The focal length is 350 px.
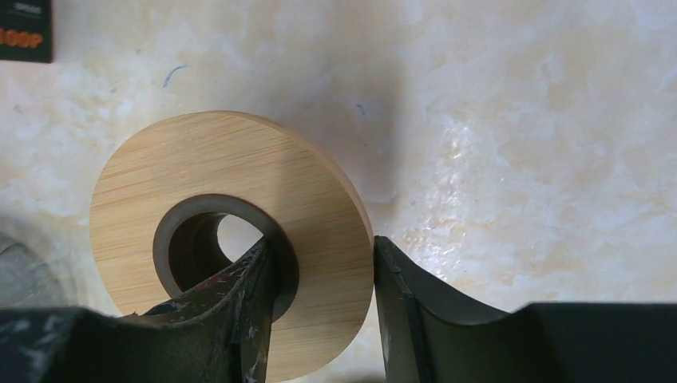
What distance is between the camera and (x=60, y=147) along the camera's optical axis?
0.711 feet

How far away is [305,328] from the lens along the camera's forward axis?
138 millimetres

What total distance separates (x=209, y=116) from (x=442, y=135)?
0.394 ft

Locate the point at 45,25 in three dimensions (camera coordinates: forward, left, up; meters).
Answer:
(0.189, 0.162, 0.093)

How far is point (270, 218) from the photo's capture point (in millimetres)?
125

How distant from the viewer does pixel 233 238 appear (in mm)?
219

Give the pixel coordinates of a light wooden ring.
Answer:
(239, 215)

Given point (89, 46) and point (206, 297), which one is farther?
point (89, 46)

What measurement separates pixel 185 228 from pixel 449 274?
0.150 metres

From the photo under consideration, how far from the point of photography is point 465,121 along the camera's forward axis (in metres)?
0.181

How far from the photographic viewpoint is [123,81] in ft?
0.652

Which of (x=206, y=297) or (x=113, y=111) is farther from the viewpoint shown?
(x=113, y=111)

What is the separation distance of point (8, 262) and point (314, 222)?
0.268 meters

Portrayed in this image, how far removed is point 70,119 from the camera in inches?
8.27

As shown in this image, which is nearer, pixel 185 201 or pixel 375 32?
pixel 185 201

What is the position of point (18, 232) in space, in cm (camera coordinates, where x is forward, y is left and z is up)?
(24.1, 22.6, -2.7)

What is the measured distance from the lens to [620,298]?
0.198 m

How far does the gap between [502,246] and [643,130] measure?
89mm
